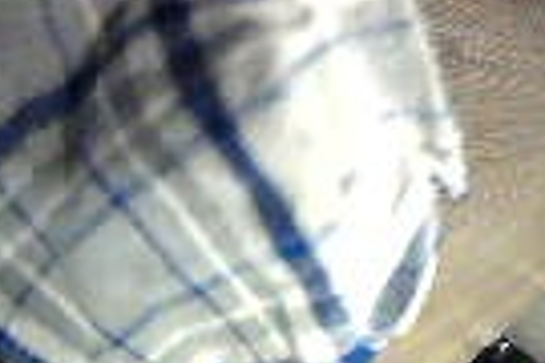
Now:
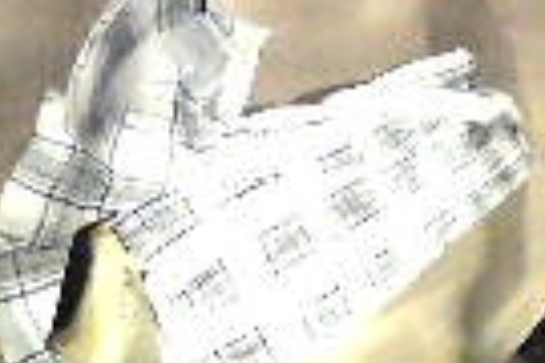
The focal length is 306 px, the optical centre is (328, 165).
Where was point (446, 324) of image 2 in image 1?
out of view
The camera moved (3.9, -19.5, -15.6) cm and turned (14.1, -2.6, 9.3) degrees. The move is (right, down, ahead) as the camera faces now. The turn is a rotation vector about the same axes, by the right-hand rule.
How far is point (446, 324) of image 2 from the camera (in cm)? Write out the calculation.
Same point in image 1: out of view, so can't triangulate
Estimated depth ≈ 33.0 cm
